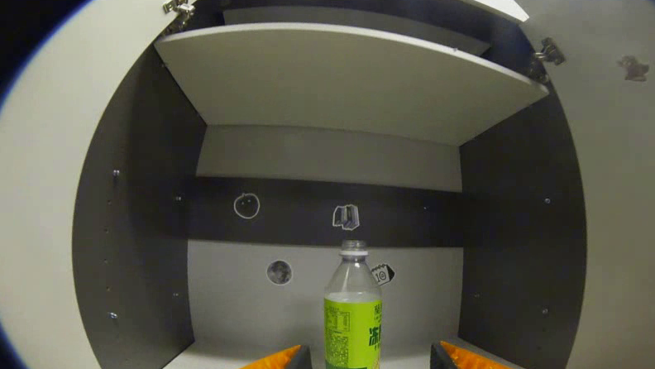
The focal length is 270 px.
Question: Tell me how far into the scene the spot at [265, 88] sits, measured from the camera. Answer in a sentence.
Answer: The spot at [265, 88] sits about 35.3 centimetres away.

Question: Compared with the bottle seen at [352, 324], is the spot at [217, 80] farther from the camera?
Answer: Yes.

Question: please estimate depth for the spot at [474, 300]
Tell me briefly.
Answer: Roughly 36.7 centimetres from the viewpoint.

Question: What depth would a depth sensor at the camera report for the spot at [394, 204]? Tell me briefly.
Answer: Approximately 44.2 centimetres.

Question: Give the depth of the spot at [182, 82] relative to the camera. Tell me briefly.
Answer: Looks like 31.5 centimetres.

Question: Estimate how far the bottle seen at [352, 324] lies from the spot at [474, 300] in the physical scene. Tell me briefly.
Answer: Around 28.9 centimetres, point to point.

